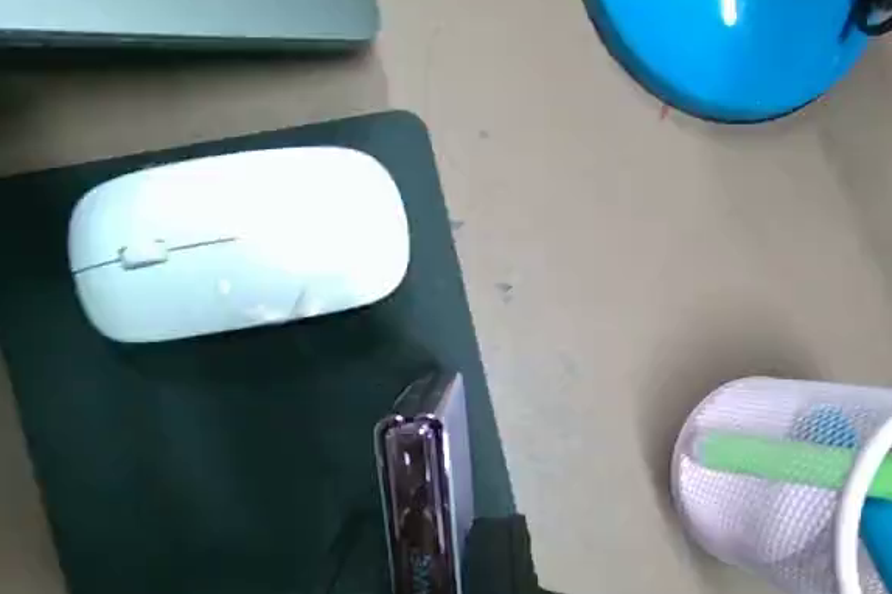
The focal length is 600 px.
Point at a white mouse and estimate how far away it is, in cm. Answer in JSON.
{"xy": [263, 237], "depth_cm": 19.7}
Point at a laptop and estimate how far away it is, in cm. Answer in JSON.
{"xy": [277, 16], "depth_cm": 18.9}
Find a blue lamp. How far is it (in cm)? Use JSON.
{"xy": [740, 52], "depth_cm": 24.6}
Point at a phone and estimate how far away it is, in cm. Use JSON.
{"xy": [423, 440], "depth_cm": 11.5}
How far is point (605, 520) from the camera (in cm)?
24.9
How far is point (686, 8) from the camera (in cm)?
24.2
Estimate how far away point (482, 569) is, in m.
0.123
